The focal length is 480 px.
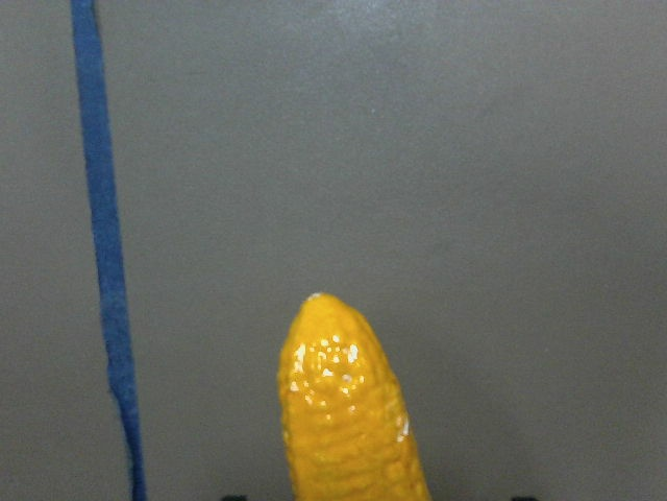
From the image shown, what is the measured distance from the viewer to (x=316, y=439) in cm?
12.6

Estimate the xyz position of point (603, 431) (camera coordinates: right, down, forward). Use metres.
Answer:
(0.096, 0.065, 0.171)

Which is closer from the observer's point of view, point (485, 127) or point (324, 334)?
point (324, 334)

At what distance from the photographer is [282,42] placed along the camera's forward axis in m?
0.17

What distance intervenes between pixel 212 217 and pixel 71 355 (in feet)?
0.23

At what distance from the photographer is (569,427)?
17.1 cm

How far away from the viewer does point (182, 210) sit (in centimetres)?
17.0

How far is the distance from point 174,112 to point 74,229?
55 millimetres

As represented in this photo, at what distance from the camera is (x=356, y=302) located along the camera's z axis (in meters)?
0.17

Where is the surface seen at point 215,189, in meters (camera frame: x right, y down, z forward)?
(-0.042, -0.021, 0.169)

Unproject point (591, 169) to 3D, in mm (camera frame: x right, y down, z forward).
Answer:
(89, -27, 167)

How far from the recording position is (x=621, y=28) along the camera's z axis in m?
0.16

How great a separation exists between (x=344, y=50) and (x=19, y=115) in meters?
0.12

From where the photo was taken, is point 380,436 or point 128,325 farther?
point 128,325

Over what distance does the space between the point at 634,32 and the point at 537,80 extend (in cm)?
3.7

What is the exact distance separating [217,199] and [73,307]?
0.07m

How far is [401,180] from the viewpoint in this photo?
168 millimetres

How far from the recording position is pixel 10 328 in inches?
6.82

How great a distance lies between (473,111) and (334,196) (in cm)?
5.6

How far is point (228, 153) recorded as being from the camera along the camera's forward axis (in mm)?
168

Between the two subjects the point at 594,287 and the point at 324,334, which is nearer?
the point at 324,334
